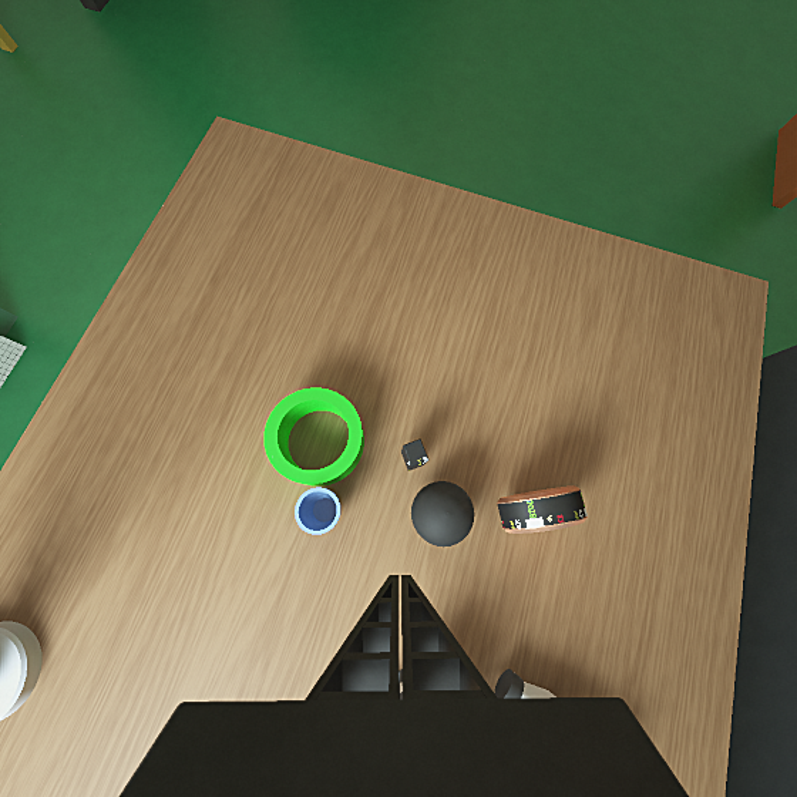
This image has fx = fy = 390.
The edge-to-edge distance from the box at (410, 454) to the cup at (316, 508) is 8 centimeters.
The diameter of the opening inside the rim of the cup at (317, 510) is 4 centimeters.
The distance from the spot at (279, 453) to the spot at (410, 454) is 14 centimeters.
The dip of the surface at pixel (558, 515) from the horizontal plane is 1 degree.
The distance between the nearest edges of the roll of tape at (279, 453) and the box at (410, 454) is 4 centimeters.
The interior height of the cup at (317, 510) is 5 centimeters.
